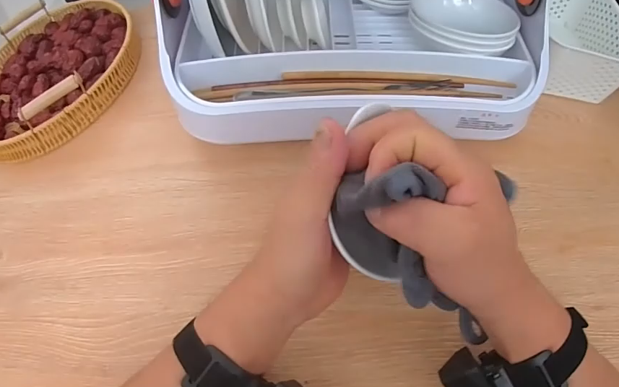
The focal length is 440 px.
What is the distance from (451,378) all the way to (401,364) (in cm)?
5.9

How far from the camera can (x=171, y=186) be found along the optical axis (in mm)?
434

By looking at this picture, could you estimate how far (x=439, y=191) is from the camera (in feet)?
0.775

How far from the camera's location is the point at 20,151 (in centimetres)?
45.2

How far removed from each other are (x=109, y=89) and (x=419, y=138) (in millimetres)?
403

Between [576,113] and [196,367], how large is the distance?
492mm

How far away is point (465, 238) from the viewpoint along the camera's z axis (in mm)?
218

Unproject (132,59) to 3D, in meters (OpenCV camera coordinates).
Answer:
(-0.220, -0.179, 0.515)

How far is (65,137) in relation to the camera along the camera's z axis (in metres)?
0.475

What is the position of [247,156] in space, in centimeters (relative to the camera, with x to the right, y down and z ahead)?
(-6.3, -3.8, 44.8)

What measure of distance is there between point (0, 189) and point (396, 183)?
481mm

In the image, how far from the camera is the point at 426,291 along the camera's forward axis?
0.257 meters

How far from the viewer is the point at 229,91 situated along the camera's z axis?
42.0cm

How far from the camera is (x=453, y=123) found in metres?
0.395

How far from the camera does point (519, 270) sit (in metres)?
0.235

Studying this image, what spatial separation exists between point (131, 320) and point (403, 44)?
15.60 inches

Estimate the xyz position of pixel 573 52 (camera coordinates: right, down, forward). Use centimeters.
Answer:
(27.9, -16.8, 40.3)
